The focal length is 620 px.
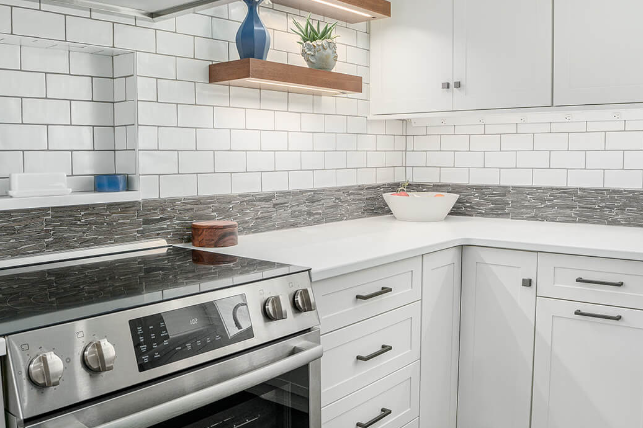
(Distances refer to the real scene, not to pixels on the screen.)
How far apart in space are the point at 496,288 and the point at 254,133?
3.93 feet

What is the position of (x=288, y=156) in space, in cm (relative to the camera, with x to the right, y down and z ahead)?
(-15, -26, 286)

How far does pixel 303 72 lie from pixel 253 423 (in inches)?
57.1

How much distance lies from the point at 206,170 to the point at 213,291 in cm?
101

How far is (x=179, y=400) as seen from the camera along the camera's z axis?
1406 mm

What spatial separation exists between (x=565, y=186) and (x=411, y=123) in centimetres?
96

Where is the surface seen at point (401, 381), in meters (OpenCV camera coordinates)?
(0.30, 0.62, 2.31)

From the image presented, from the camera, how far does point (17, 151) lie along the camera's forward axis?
2027mm

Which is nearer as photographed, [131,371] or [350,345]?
[131,371]

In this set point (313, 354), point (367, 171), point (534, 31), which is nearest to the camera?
point (313, 354)

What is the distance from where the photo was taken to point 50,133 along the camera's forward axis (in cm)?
211

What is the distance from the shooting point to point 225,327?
156 cm

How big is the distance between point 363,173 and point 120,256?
1.55m

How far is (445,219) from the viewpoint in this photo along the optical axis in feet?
10.6

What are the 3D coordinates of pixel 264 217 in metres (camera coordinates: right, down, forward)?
(-0.25, 0.01, 2.72)

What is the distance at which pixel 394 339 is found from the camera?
7.41 ft

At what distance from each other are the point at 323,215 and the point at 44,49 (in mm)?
1461

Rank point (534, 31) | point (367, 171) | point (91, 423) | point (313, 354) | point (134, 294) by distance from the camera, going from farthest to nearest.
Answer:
point (367, 171), point (534, 31), point (313, 354), point (134, 294), point (91, 423)

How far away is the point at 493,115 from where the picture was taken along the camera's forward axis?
9.87 ft

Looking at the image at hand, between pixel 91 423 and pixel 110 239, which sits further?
pixel 110 239

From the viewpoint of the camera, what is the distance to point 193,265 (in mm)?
1907

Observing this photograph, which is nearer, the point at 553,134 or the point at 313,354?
the point at 313,354

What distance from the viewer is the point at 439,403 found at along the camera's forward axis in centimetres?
256
